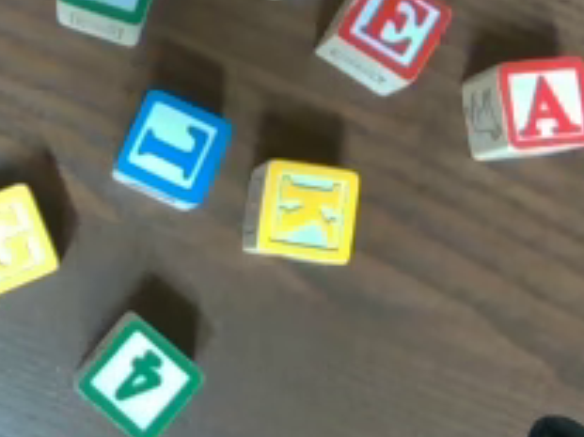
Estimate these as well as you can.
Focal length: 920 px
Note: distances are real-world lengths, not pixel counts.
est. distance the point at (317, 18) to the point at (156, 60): 6.1 centimetres.
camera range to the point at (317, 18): 34.0 centimetres.
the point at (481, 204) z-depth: 35.0 centimetres.
